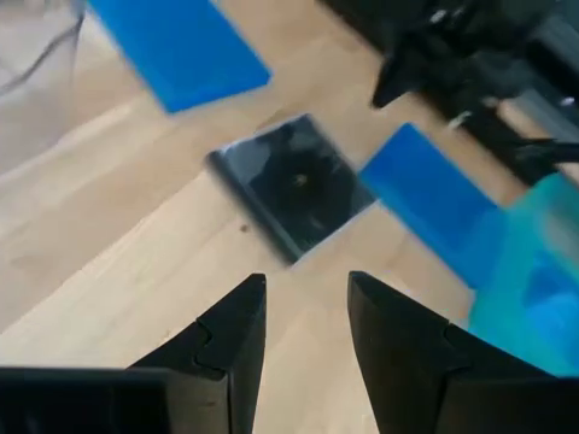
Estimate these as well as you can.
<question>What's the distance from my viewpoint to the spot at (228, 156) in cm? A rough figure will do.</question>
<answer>36 cm</answer>
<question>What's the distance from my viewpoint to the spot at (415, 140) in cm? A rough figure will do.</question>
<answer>51 cm</answer>
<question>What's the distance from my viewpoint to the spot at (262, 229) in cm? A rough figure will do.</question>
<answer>35 cm</answer>
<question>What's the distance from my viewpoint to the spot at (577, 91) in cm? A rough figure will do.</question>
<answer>81 cm</answer>
